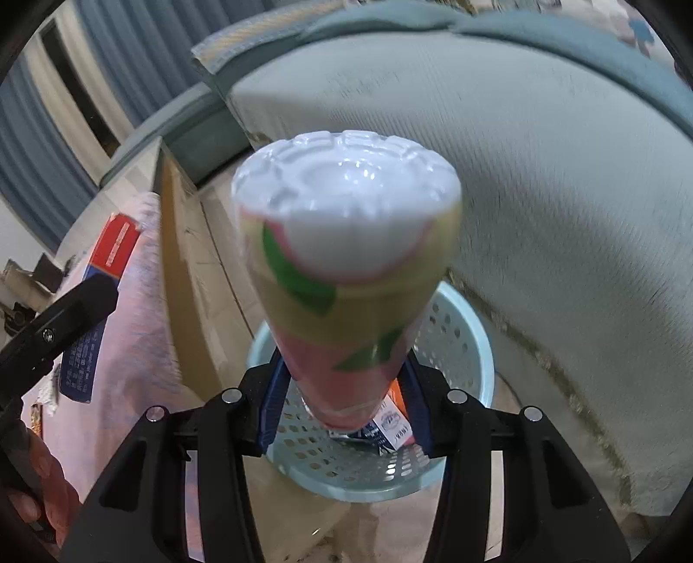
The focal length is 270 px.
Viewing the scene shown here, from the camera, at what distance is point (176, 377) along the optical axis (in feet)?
0.55

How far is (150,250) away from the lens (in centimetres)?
25.8

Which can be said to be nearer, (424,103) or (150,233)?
(424,103)

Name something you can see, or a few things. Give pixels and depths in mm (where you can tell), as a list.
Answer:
- small carton (390, 427): 330 mm
- light blue perforated trash basket (459, 347): 299 mm
- card box (108, 269)

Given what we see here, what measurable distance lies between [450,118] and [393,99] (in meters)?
0.08

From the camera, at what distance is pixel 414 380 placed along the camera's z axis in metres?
0.09

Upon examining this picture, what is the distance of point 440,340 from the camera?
1.139 ft

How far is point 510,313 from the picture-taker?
282mm

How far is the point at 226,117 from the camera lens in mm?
963

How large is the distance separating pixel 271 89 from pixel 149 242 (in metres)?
0.42

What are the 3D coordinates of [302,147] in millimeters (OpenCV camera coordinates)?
(-11, -34, 62)

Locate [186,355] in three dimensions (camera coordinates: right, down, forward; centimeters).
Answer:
(-16.6, 7.8, 23.4)

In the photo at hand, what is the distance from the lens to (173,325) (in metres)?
0.23

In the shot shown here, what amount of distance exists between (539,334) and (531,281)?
0.08 meters

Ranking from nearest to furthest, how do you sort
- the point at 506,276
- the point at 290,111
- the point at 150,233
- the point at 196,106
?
the point at 506,276, the point at 150,233, the point at 290,111, the point at 196,106

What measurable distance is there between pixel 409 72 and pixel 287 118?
0.28 m

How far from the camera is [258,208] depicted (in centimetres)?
4.5

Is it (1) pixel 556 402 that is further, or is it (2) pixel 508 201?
(1) pixel 556 402
